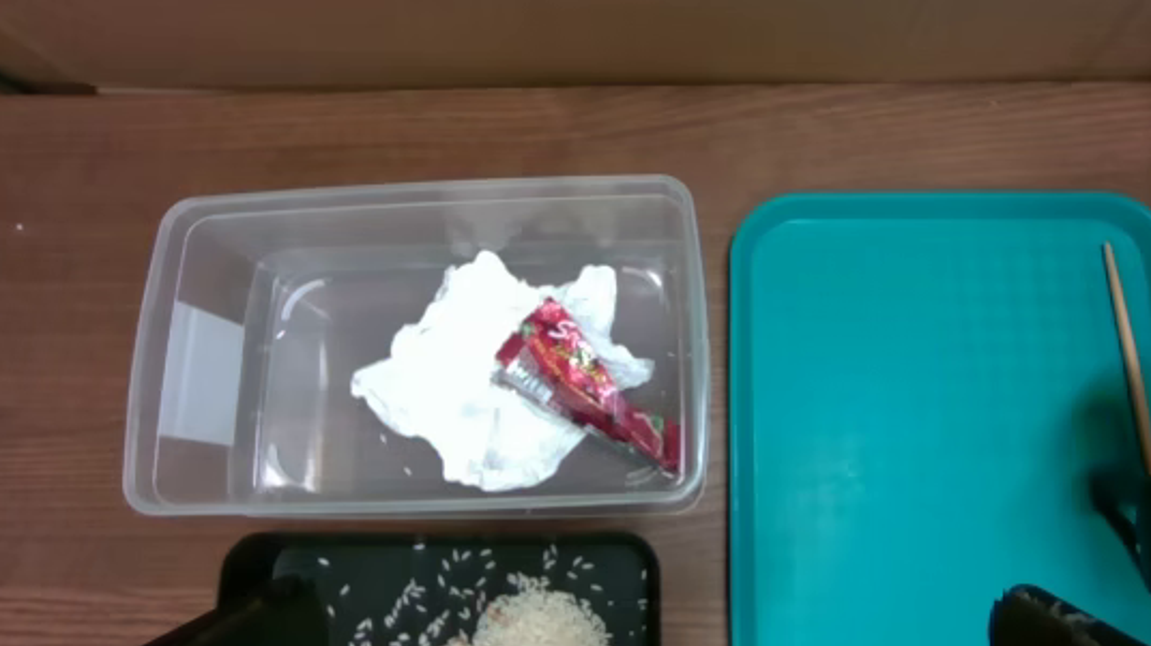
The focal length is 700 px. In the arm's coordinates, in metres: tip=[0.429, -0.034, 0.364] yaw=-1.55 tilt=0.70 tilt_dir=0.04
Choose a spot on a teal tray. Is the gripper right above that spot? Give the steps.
Teal tray: at (933, 415)
Spot straight below the gripper: (667, 554)
Error right in the image: about 0.176 m
Error up in the image: about 0.091 m
Image right, in the arm's axes = (cos(yaw), sin(yaw)) = (cos(-1.55), sin(-1.55)) = (0.021, -1.000)
Image up, in the arm's axes = (-sin(yaw), cos(yaw)) = (1.000, 0.021)
Move = error right * image right + error up * image up = 0.176 * (0.021, -1.000) + 0.091 * (1.000, 0.021) = (0.095, -0.174) m
Goal = tip + move = (0.429, -0.034) + (0.095, -0.174) = (0.524, -0.208) m
Length of the move = sqrt(0.095^2 + (-0.174)^2) = 0.198 m
Lined up (within 0.02 m)? 0.198 >= 0.02, so no
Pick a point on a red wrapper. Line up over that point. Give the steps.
Red wrapper: at (552, 368)
Spot straight below the gripper: (667, 554)
Error right in the image: about -0.072 m
Error up in the image: about 0.111 m
Image right, in the arm's axes = (cos(yaw), sin(yaw)) = (cos(-1.55), sin(-1.55)) = (0.021, -1.000)
Image up, in the arm's axes = (-sin(yaw), cos(yaw)) = (1.000, 0.021)
Move = error right * image right + error up * image up = -0.072 * (0.021, -1.000) + 0.111 * (1.000, 0.021) = (0.109, 0.074) m
Goal = tip + move = (0.429, -0.034) + (0.109, 0.074) = (0.538, 0.040) m
Length of the move = sqrt(0.109^2 + 0.074^2) = 0.132 m
Lined up already (within 0.02 m)? 0.132 >= 0.02, so no
